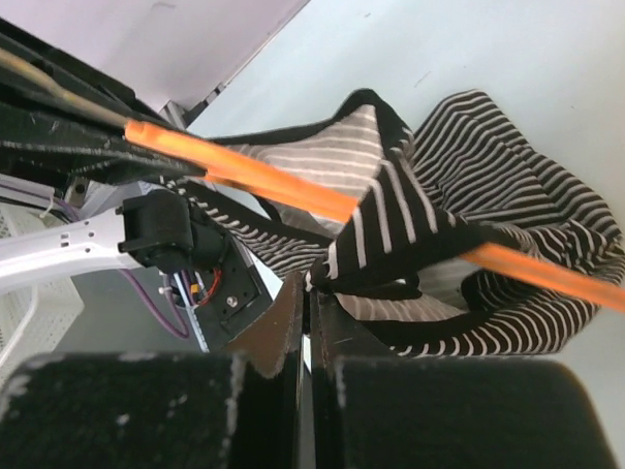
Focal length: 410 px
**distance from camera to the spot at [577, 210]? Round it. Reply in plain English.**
The estimated depth of the spot at [577, 210] from the camera is 14 in.

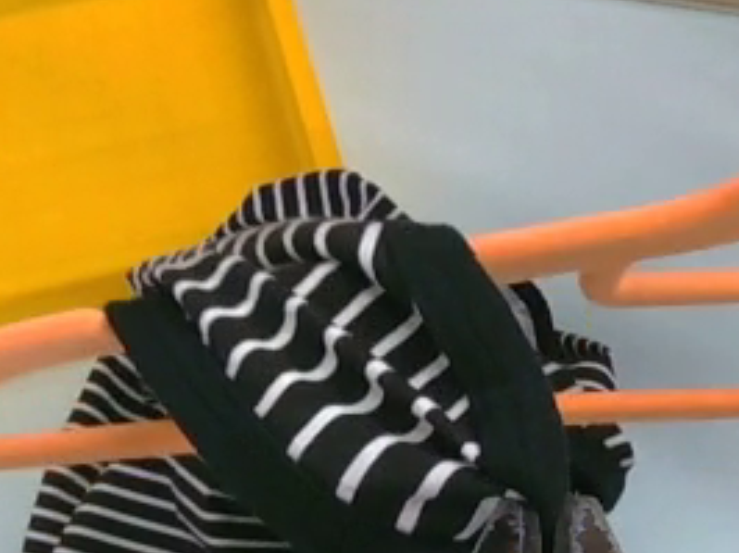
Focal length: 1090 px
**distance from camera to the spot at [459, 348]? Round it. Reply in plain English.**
The estimated depth of the spot at [459, 348] from the camera is 6 in.

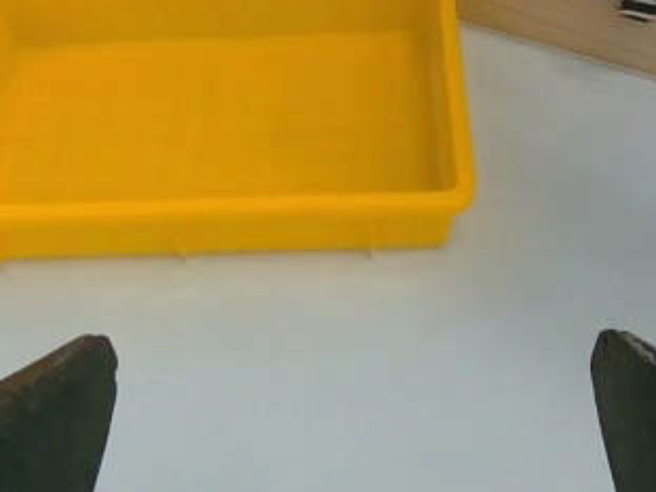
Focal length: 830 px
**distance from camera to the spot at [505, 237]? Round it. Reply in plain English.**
The estimated depth of the spot at [505, 237] from the camera is 21 in.

